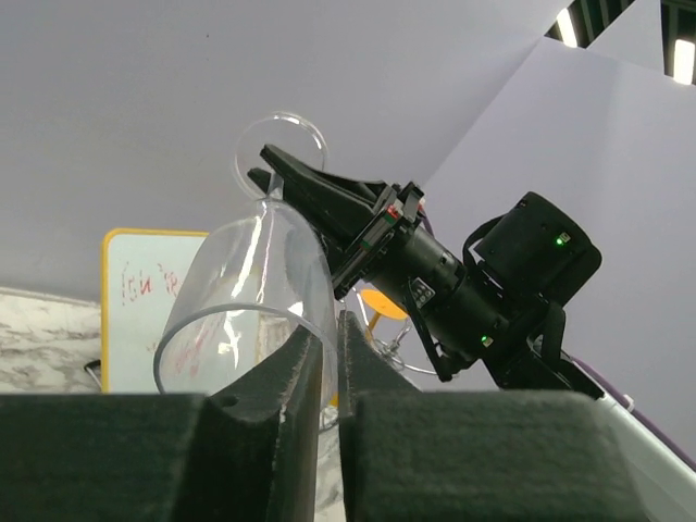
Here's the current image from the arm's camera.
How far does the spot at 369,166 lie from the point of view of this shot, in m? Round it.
0.92 m.

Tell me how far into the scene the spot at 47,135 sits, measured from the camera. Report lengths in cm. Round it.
56 cm.

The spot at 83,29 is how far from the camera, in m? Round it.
0.51 m.

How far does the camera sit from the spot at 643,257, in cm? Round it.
75 cm.

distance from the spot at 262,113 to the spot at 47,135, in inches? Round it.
12 in.

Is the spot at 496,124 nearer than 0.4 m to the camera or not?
No.

